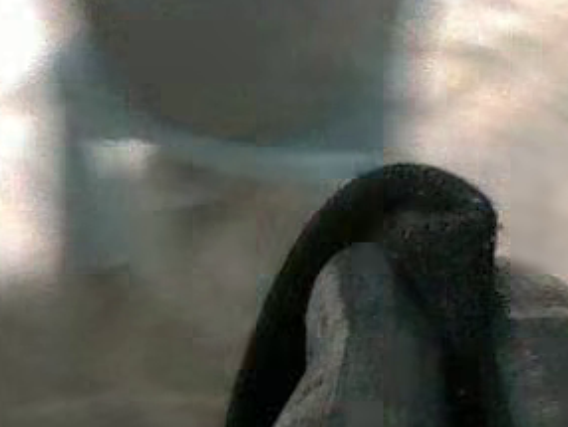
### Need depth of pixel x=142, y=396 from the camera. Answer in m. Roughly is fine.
0.85 metres

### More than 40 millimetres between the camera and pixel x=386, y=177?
yes

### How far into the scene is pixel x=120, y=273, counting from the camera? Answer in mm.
901 millimetres

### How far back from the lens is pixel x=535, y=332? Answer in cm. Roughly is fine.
7 centimetres

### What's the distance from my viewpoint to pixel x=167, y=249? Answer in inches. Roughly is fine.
36 inches

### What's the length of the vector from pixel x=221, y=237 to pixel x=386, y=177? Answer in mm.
831 millimetres

